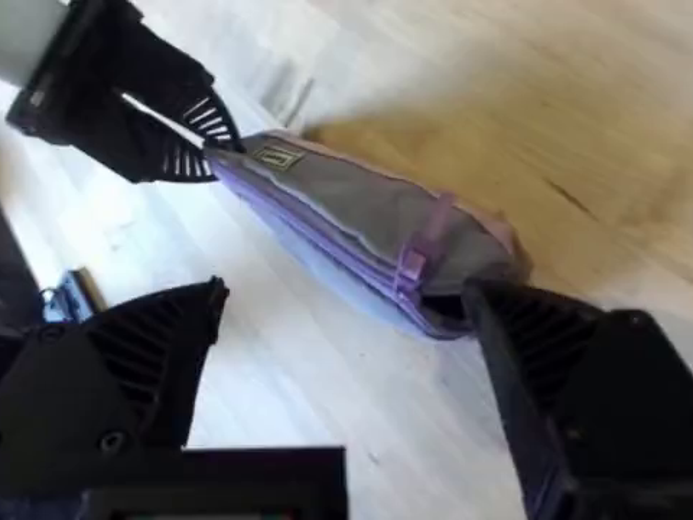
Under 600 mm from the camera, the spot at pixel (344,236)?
Yes

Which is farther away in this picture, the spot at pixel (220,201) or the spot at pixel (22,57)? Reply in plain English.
From the camera's viewpoint, the farther of the spot at pixel (220,201) and the spot at pixel (22,57) is the spot at pixel (220,201).

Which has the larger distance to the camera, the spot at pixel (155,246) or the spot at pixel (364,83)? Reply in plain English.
As for the spot at pixel (155,246) and the spot at pixel (364,83), the farther away is the spot at pixel (155,246).

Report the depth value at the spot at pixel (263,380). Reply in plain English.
From the viewpoint of this photo, the spot at pixel (263,380) is 422 mm away.

